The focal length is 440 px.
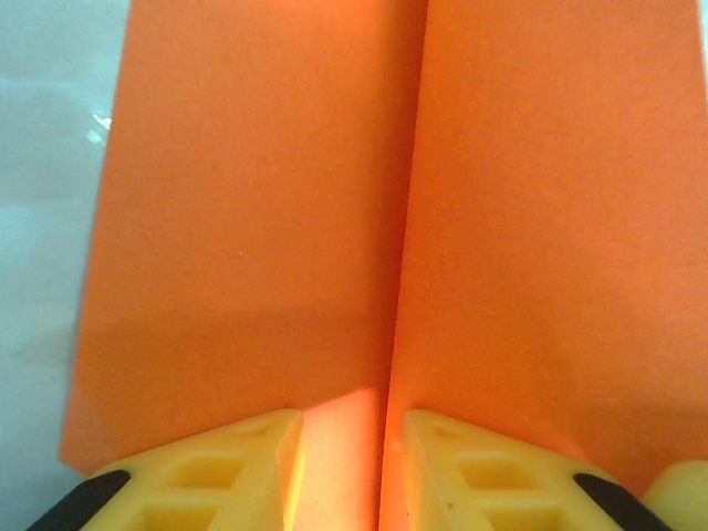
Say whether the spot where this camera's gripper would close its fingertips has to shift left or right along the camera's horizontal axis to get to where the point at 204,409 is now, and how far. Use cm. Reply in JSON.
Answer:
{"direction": "left", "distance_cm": 2.5}

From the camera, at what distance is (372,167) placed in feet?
0.27

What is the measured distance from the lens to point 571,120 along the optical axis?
0.211ft

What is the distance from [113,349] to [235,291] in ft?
0.06

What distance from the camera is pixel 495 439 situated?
0.243 feet

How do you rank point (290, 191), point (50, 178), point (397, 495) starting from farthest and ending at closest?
point (397, 495)
point (290, 191)
point (50, 178)

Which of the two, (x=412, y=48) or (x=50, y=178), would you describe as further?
(x=412, y=48)

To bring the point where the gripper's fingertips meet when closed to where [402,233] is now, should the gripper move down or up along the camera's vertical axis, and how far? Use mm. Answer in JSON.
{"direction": "up", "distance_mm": 41}

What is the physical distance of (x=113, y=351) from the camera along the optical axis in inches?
2.47

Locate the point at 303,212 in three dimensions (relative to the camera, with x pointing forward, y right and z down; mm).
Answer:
(75, -7, -10)

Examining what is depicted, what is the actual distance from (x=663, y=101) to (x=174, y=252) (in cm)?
7.0

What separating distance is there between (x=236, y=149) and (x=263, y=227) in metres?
0.01

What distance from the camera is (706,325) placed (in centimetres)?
5.6

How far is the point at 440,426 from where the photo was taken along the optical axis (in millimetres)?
80

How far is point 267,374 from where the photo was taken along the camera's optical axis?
0.08 meters

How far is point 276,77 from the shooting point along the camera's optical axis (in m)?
0.07

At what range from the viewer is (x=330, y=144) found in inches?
2.96

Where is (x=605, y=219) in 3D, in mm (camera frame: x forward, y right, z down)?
(62, 37, -7)

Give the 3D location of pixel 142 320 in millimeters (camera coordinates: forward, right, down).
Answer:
(64, -30, 7)

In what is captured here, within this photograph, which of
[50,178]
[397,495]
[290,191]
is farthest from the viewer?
[397,495]

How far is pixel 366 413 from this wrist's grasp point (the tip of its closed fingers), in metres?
0.005

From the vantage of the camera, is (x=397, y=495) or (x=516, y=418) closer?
(x=516, y=418)

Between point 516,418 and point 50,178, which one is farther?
point 516,418

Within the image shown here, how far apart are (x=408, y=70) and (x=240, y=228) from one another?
0.04 m

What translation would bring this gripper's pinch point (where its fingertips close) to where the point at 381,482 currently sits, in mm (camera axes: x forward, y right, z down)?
(6, 7, 15)
